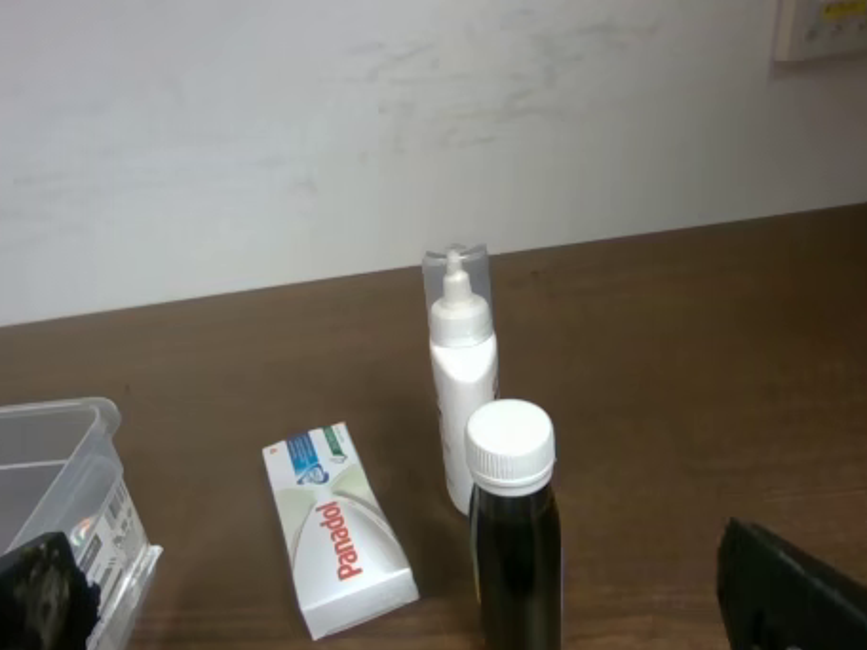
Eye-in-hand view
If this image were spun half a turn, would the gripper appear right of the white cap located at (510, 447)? yes
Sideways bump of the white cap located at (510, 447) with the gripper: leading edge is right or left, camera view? right
